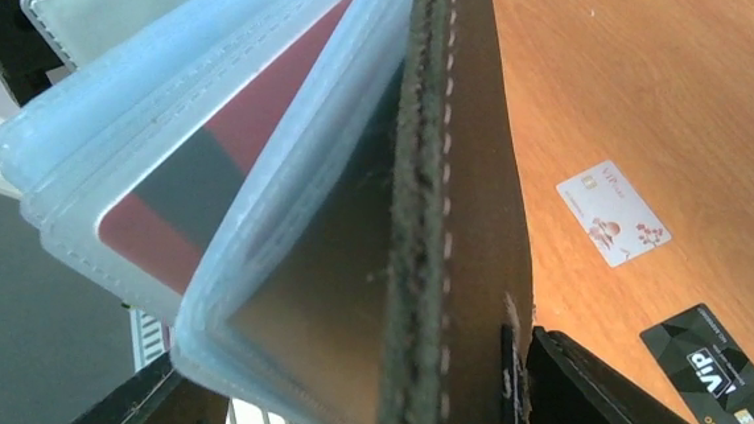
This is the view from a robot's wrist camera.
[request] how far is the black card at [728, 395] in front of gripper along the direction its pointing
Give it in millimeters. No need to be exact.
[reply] 180 millimetres.
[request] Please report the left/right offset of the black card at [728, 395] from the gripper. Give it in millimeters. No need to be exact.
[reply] Right: 239 millimetres.
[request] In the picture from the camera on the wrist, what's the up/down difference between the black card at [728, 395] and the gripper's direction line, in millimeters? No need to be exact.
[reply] Down: 215 millimetres.
